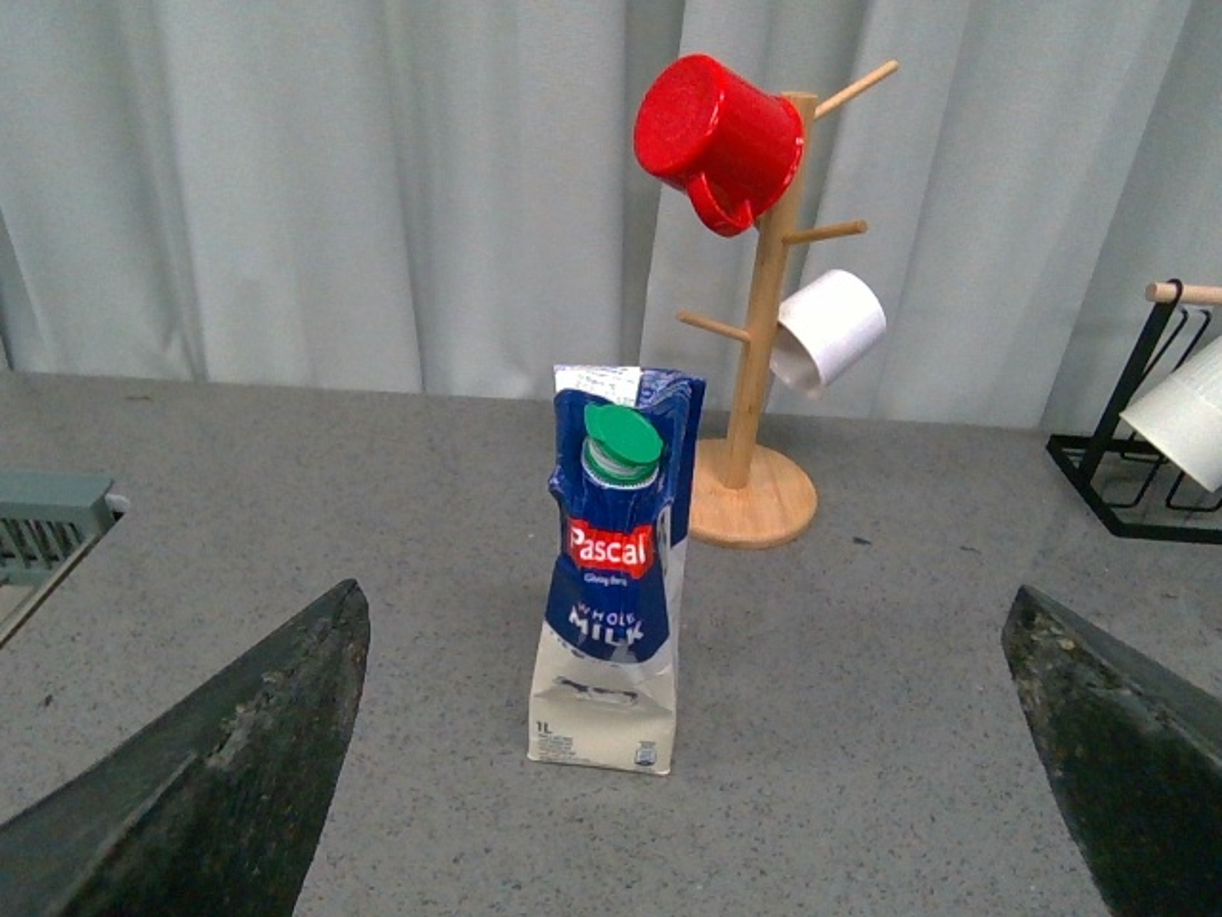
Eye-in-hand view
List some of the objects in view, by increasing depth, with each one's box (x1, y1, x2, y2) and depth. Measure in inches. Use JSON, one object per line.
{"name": "blue and white carton", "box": [529, 367, 705, 776], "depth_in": 13.2}
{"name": "red mug", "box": [634, 53, 804, 237], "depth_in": 15.2}
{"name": "white mug", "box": [771, 269, 886, 397], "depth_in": 20.3}
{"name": "wooden mug tree", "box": [678, 61, 899, 548], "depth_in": 23.1}
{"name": "black metal rack", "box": [1046, 279, 1222, 544], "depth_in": 24.1}
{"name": "gray curtain", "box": [0, 0, 1222, 430], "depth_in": 24.7}

